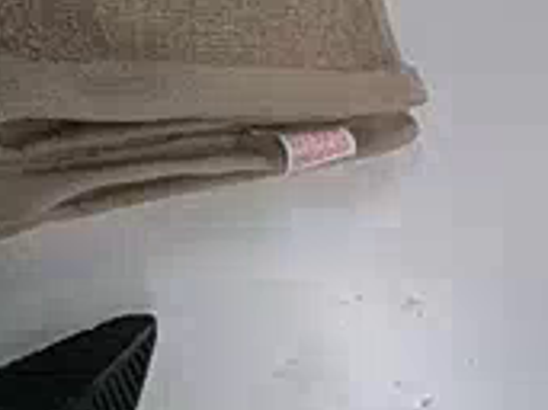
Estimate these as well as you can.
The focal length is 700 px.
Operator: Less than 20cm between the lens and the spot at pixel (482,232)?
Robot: no
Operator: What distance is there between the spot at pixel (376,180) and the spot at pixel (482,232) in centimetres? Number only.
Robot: 6.2
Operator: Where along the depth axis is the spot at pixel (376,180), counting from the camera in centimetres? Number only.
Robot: 29.6
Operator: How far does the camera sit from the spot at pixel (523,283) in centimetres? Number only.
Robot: 32.5
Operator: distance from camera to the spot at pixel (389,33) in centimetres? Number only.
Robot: 30.6
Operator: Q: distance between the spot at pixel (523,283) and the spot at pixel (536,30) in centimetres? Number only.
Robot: 14.0
